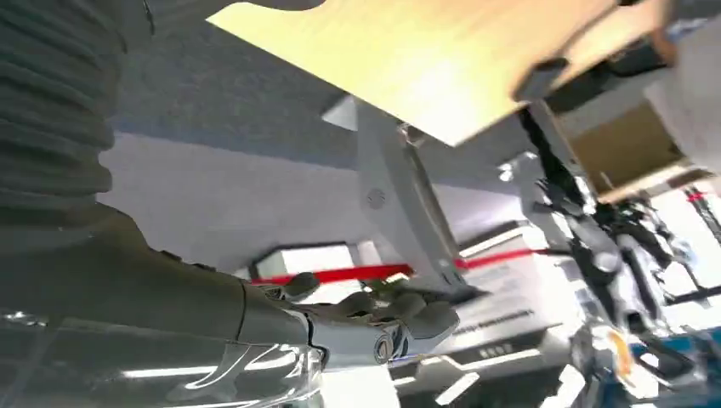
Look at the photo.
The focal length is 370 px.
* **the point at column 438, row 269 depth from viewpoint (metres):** 1.461
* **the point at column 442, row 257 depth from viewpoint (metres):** 1.480
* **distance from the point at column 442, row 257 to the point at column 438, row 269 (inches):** 2.2
